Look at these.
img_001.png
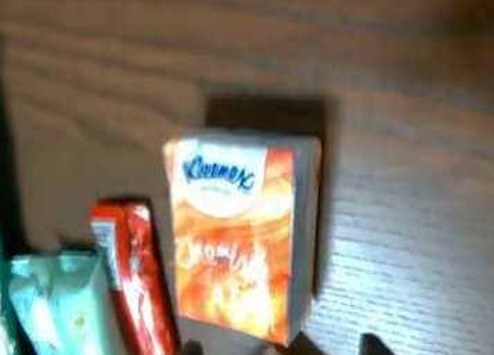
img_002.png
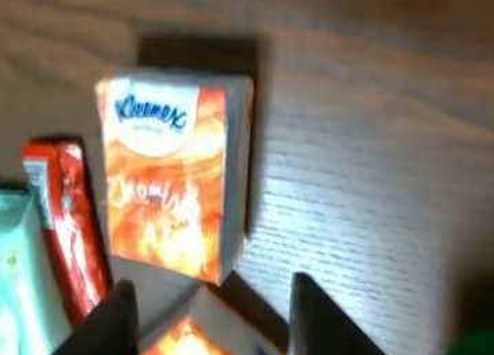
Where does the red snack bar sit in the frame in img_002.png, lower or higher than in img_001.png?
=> higher
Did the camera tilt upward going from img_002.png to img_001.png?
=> yes
